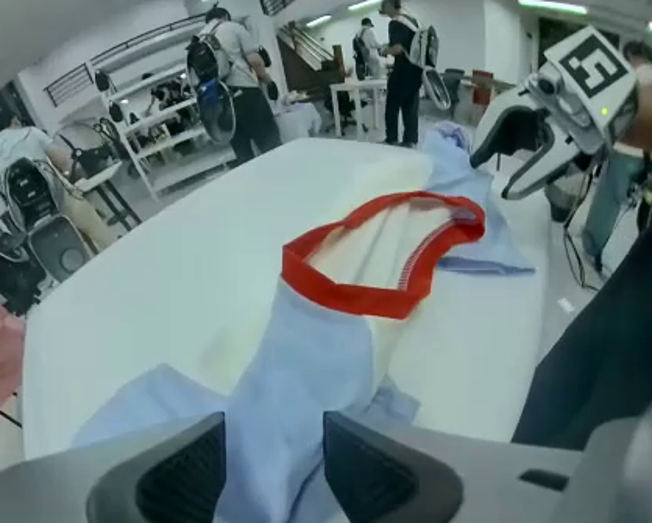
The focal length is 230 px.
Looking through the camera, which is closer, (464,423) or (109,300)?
(464,423)

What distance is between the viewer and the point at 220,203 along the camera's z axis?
381 mm

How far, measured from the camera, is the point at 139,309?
204 mm

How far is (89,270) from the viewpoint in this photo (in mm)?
277

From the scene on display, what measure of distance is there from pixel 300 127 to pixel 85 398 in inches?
91.61

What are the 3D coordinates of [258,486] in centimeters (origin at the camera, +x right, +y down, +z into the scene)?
(-3.1, 12.3, 9.0)

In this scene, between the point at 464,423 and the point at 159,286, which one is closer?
the point at 464,423

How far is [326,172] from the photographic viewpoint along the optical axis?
0.425 m

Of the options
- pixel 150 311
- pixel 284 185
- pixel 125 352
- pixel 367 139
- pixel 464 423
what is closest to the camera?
pixel 464 423

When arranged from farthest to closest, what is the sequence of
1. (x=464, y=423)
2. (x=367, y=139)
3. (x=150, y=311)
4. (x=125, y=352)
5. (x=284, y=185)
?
(x=367, y=139)
(x=284, y=185)
(x=150, y=311)
(x=125, y=352)
(x=464, y=423)

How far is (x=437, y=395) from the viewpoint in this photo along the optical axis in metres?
0.140

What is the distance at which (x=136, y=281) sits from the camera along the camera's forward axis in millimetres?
243

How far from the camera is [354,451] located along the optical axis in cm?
6.3

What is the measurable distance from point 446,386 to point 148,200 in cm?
355.6

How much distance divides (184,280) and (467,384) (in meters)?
0.286

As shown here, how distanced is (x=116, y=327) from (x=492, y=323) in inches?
14.54

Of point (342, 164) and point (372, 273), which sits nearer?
point (372, 273)

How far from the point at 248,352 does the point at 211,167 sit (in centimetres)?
331.7

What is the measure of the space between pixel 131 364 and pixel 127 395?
0.108ft

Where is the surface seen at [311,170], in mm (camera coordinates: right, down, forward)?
(-24, -171, 439)

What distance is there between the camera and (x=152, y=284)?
0.235 m

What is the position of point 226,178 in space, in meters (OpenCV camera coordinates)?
(-0.205, -0.185, 0.472)

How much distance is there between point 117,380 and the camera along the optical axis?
0.461ft
